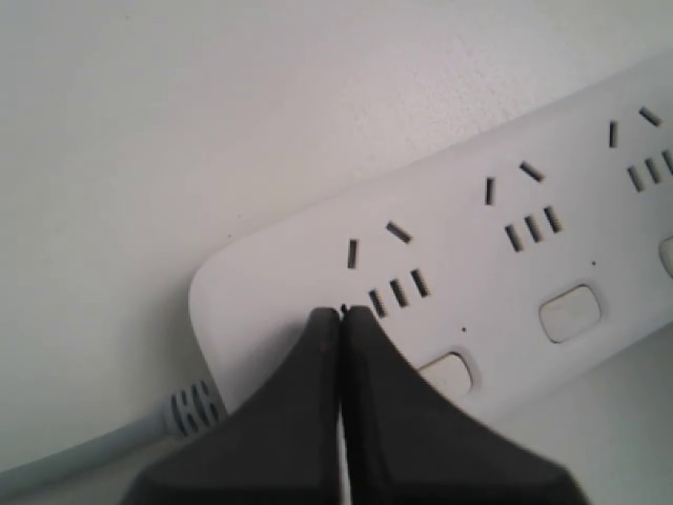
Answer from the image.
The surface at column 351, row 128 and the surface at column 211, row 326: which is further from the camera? Probably the surface at column 351, row 128.
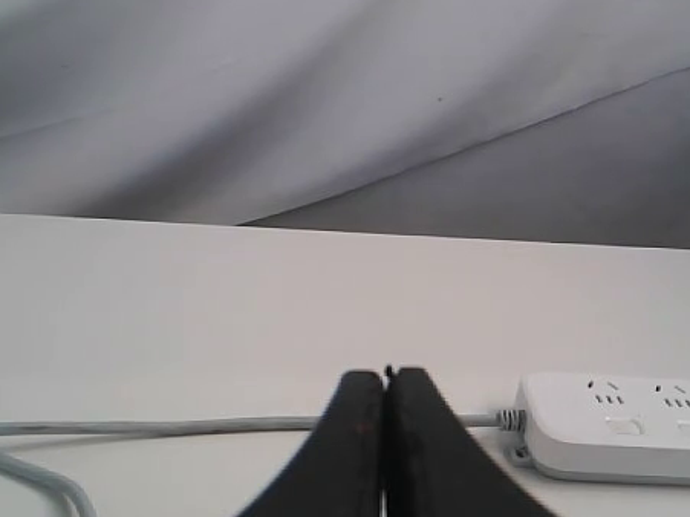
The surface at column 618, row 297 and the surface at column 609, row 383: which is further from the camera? Probably the surface at column 618, row 297.
